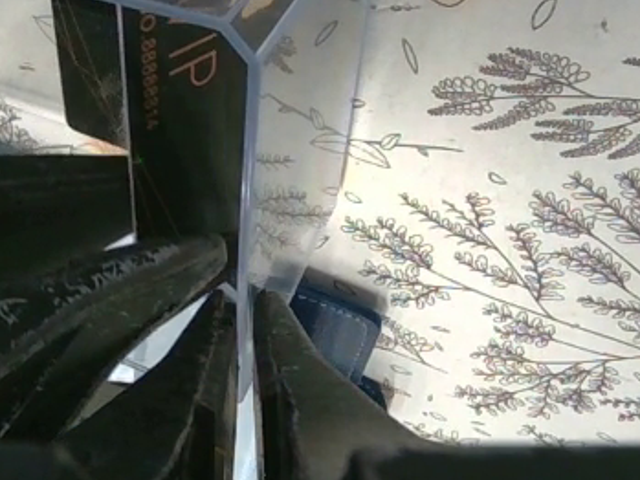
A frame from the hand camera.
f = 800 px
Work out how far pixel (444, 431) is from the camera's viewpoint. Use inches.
10.5

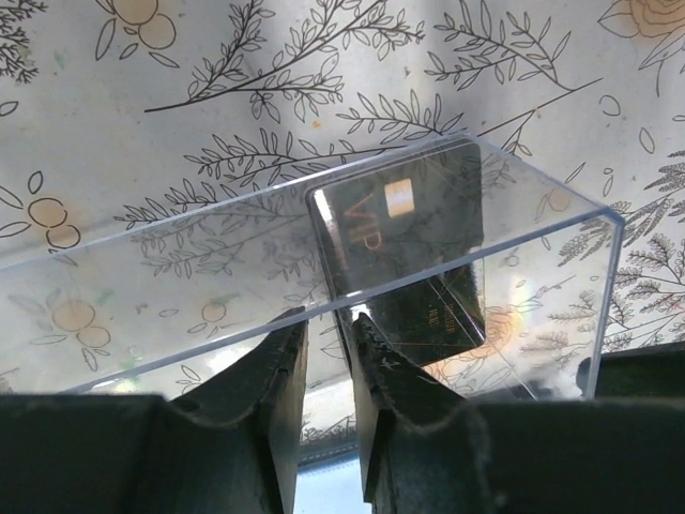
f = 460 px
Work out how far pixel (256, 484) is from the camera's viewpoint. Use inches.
2.4

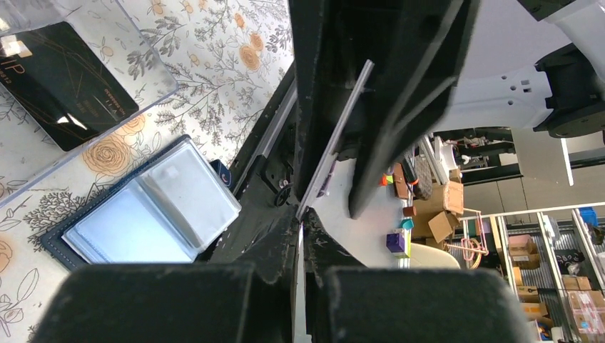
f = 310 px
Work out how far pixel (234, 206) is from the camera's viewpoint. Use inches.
13.1

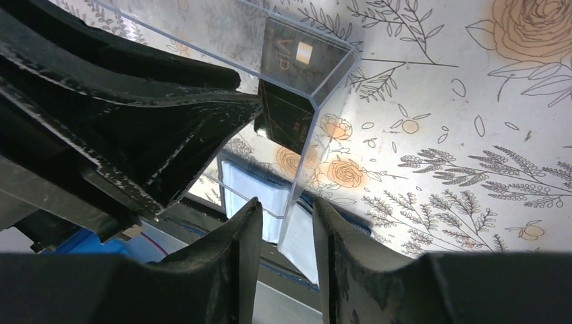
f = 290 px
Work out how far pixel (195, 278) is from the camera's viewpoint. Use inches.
1.9

